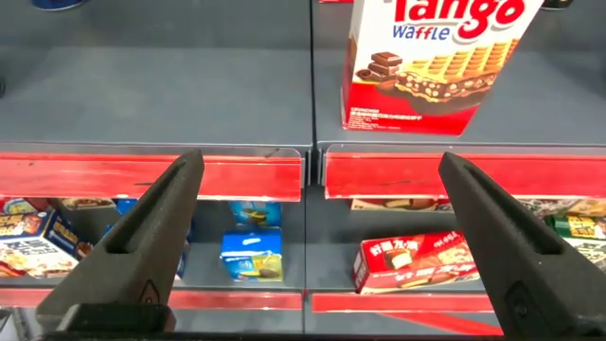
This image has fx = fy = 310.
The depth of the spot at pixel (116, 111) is 28.1 cm.
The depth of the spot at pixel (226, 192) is 26.7 cm.
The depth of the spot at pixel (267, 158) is 25.2 cm.
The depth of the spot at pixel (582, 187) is 25.7 cm.
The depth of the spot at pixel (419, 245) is 51.9 cm.
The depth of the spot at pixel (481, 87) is 21.6 cm.
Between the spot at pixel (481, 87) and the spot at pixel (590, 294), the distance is 18.4 cm.
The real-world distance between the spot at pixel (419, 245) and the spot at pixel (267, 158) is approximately 37.6 cm.
